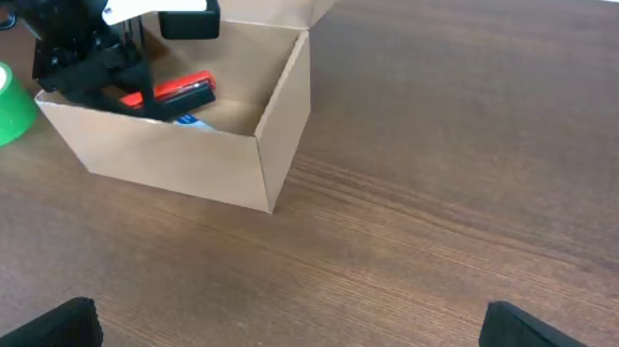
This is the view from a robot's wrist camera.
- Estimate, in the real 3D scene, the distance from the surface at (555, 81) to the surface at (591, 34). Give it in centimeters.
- Approximately 11.4 cm
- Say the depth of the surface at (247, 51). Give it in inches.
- Approximately 15.4 in
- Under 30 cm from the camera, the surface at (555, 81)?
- No
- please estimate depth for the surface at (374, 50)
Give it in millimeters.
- Approximately 496 mm
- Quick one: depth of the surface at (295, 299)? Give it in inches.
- Approximately 12.3 in
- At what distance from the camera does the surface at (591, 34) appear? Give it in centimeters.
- Approximately 50.4 cm
